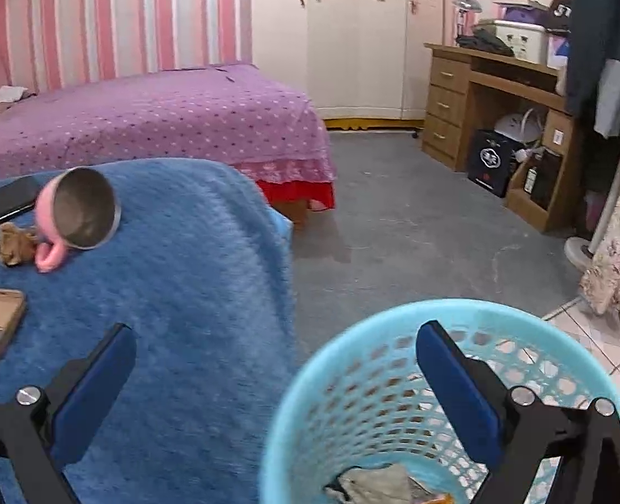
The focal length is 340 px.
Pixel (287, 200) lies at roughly 1.12 m from the camera.
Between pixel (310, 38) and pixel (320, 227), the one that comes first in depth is pixel (320, 227).
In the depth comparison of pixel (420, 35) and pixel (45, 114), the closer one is pixel (45, 114).
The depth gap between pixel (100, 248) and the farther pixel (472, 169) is 1.51 m.
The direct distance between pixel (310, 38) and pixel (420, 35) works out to 0.93 m.
